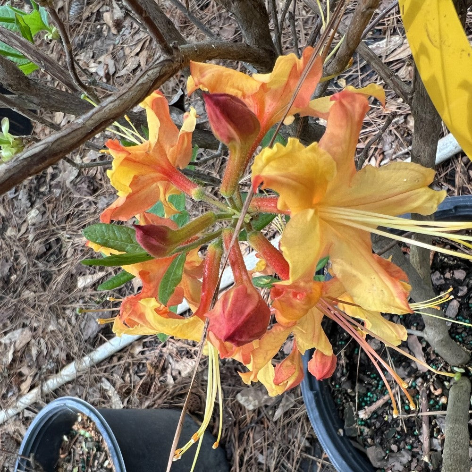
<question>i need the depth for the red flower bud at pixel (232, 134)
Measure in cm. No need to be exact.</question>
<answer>around 18 centimetres</answer>
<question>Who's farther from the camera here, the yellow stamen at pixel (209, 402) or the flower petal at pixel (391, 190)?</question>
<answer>the yellow stamen</answer>
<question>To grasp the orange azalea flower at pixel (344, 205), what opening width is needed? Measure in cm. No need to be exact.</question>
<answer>around 5 centimetres</answer>
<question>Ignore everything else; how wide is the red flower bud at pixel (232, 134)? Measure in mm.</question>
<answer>around 12 millimetres</answer>
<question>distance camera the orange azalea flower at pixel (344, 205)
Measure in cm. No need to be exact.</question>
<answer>around 17 centimetres</answer>
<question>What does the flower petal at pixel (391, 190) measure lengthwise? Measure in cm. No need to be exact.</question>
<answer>around 3 centimetres</answer>
